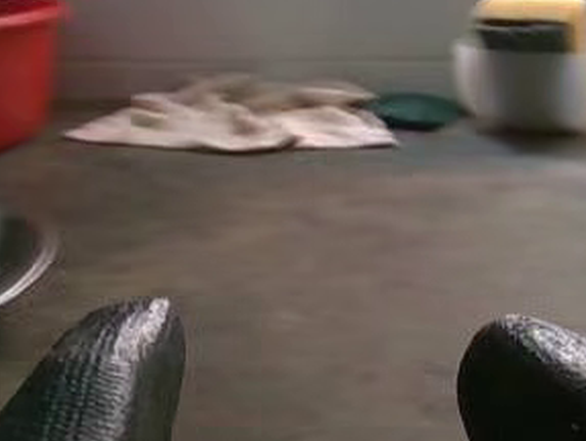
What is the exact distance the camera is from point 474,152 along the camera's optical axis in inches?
21.51

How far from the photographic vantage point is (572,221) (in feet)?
1.369

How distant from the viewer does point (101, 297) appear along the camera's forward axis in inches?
13.00

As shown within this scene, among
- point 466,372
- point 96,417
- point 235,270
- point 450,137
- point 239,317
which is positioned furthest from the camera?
point 450,137

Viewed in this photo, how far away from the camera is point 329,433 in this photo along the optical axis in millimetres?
237

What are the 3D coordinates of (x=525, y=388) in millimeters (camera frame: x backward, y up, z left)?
(-85, -18, -24)

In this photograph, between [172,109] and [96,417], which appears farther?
[172,109]

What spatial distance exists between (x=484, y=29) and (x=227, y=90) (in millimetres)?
229

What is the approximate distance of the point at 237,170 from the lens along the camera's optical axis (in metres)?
0.511

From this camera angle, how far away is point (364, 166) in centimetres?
51.7

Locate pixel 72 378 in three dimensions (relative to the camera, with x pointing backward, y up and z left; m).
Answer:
(-0.073, -0.014, 0.020)

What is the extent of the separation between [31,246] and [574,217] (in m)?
0.268

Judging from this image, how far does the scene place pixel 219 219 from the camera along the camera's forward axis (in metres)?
0.426

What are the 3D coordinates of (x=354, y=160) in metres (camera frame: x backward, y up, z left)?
(-0.534, 0.038, -0.039)

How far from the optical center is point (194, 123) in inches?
24.26

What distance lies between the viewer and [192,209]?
0.441 meters

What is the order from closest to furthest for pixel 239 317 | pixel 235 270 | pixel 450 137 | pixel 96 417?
pixel 96 417 < pixel 239 317 < pixel 235 270 < pixel 450 137

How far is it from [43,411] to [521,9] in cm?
53.1

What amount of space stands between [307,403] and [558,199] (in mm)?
250

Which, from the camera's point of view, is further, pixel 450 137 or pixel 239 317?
pixel 450 137
